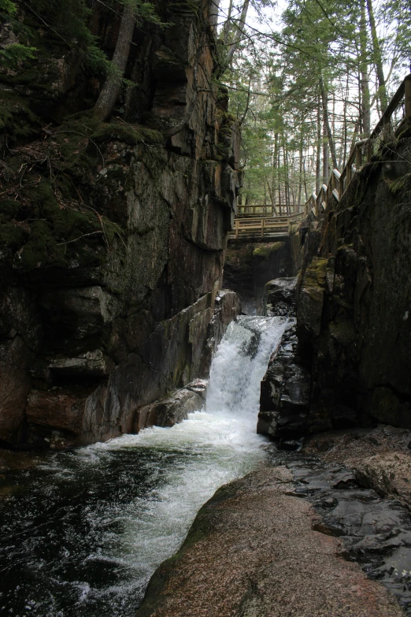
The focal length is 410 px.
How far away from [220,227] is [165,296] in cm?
482

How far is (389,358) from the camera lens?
6.88m

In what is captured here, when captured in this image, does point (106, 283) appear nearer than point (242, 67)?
Yes

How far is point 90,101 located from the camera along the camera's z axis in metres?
9.30

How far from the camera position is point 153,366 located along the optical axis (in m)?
9.88

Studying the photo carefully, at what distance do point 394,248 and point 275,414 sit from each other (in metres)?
4.51

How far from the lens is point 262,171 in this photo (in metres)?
31.0

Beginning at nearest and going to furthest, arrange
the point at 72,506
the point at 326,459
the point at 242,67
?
the point at 72,506 < the point at 326,459 < the point at 242,67

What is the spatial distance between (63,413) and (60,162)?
4577 mm

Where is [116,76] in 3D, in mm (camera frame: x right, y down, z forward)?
(-1837, -4800, 8406)

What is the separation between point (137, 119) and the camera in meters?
10.1

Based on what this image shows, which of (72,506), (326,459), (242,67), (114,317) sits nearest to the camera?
(72,506)

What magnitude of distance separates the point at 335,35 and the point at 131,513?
20.6 meters

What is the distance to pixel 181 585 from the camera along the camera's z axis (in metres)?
3.02

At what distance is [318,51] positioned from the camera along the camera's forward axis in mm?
12023

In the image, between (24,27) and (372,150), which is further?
(372,150)

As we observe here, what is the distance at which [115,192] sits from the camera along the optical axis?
786 centimetres

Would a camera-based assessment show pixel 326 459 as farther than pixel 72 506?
Yes

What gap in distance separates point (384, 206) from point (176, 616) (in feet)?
24.2

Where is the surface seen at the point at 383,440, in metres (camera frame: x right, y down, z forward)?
(2.80, 2.07, 6.39)

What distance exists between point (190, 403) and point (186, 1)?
10446 mm

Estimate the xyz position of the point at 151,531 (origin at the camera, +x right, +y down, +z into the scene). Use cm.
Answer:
(-60, 246, 448)

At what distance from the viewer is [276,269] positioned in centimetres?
2441
